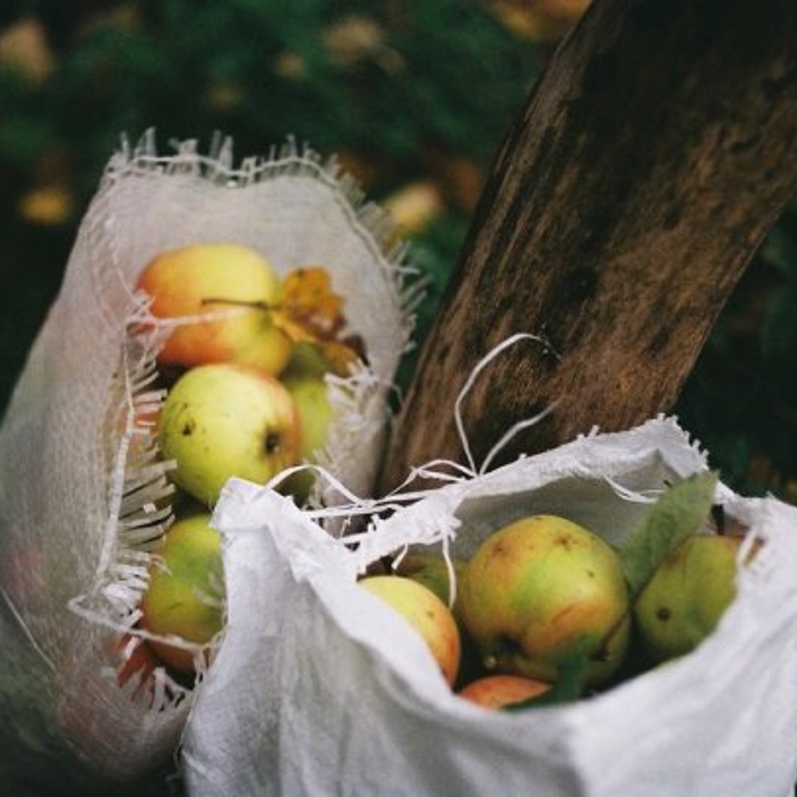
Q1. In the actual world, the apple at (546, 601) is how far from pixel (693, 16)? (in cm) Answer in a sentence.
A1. The distance from the apple at (546, 601) to pixel (693, 16) is 24.1 cm.

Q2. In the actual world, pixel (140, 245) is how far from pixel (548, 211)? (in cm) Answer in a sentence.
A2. The distance from pixel (140, 245) to pixel (548, 211) is 25.2 cm.

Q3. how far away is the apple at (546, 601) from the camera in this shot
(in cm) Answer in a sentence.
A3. Looking through the camera, the apple at (546, 601) is about 63.8 cm away.

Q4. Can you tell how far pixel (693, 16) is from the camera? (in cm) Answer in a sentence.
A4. Pixel (693, 16) lies at roughly 62.1 cm from the camera.

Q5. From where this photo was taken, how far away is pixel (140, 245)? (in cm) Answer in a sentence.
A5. The photo places pixel (140, 245) at a depth of 85.6 cm.

